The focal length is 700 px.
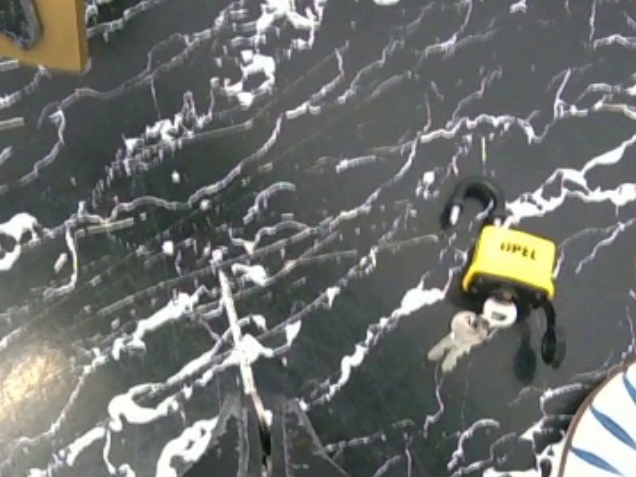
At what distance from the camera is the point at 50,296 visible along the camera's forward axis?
40.1cm

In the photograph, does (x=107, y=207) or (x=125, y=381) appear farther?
(x=107, y=207)

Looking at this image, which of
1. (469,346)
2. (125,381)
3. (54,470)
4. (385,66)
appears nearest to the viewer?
(54,470)

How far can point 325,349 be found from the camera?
40.8cm

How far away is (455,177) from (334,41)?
0.420 feet

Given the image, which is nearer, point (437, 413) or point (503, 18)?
point (437, 413)

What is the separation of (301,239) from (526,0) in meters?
0.257

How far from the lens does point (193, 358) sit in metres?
0.396

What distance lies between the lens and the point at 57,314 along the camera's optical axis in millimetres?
397

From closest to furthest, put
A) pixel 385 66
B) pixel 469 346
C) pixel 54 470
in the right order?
1. pixel 54 470
2. pixel 469 346
3. pixel 385 66

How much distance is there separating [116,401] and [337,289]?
0.478ft

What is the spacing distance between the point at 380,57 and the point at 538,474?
292 millimetres

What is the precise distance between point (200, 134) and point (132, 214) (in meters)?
0.071

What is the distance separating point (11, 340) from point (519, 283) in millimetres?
294

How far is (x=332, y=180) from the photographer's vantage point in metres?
0.456

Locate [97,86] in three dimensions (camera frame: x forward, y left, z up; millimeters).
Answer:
(464, 146, 100)

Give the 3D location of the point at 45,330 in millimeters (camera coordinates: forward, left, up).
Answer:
(392, 158, -53)

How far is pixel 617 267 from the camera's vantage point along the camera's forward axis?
45.5 centimetres

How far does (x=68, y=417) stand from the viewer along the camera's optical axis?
1.225 feet

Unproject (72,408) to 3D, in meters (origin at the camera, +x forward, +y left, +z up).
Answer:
(0.376, 0.138, -0.095)

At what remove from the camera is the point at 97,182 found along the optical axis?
435 millimetres

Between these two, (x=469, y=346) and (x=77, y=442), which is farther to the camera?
(x=469, y=346)

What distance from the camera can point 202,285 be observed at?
1.363 feet
